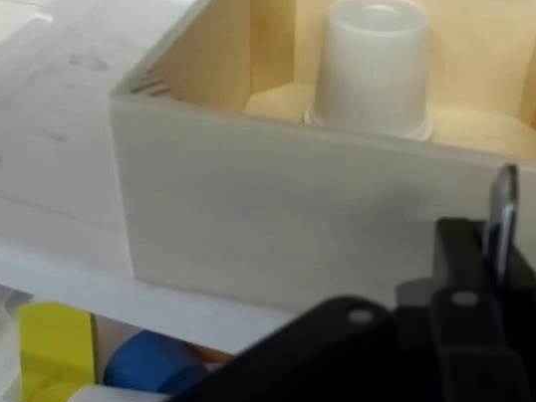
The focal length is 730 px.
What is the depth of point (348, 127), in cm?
27.6
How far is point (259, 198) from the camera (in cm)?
19.0
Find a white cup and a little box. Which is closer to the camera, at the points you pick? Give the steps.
White cup: at (372, 79), depth ≈ 26.2 cm
Little box: at (283, 210), depth ≈ 19.1 cm
Comparison: 19.1 < 26.2
Answer: little box
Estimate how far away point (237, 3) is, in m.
0.26
